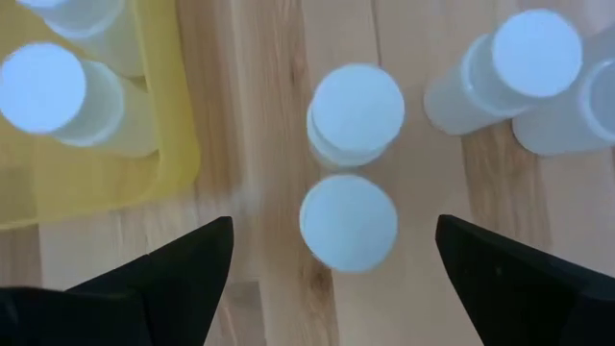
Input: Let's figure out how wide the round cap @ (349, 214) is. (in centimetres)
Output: 3.7
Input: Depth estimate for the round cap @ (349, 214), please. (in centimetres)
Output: 11.8
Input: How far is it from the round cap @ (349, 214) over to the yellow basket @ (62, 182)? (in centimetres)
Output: 18.2
